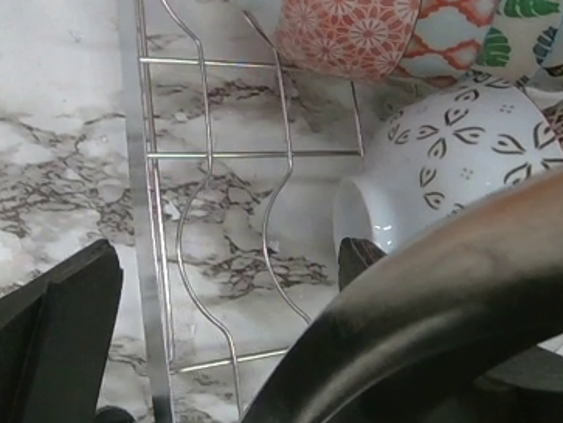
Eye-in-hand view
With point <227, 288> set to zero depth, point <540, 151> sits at -8.6 cm.
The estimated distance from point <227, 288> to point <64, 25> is 14.7 cm.
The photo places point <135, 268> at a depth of 27.6 cm.
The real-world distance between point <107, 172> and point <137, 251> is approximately 3.9 cm.
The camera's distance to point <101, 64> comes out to 28.3 cm.
